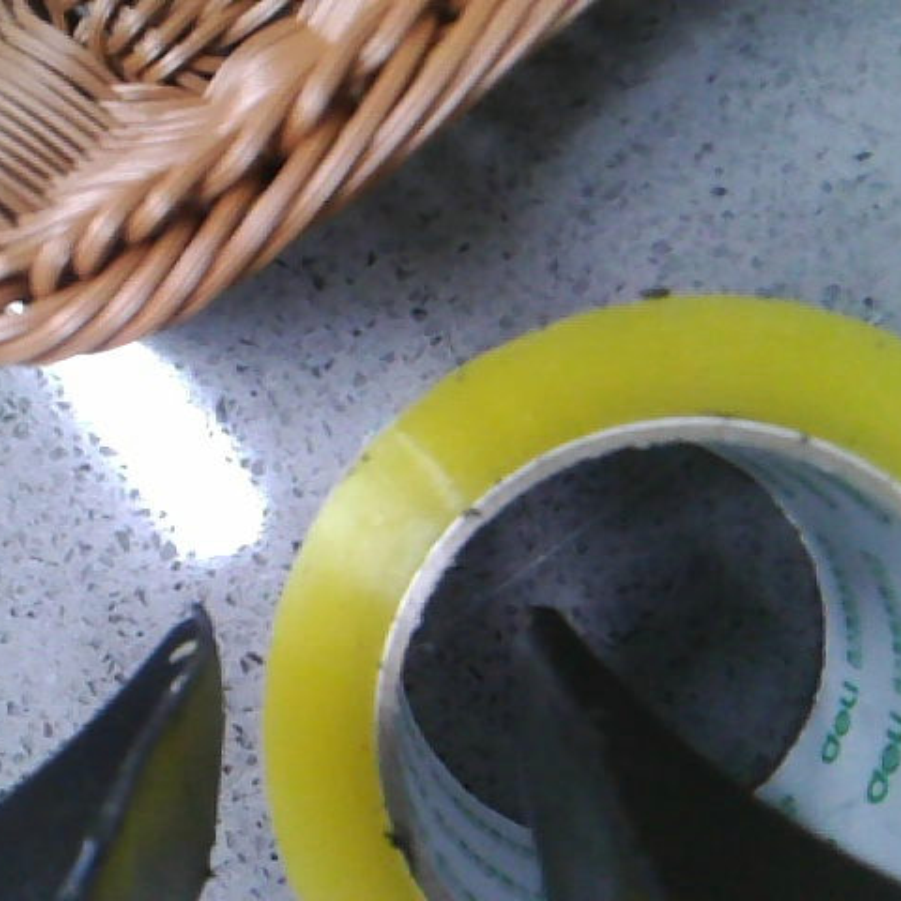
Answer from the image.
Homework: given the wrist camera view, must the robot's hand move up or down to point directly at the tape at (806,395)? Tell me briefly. Shift up.
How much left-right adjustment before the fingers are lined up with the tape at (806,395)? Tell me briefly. 5.1 cm right to line up with the tape at (806,395).
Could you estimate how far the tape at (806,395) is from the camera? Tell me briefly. Depth: 10.6 cm.
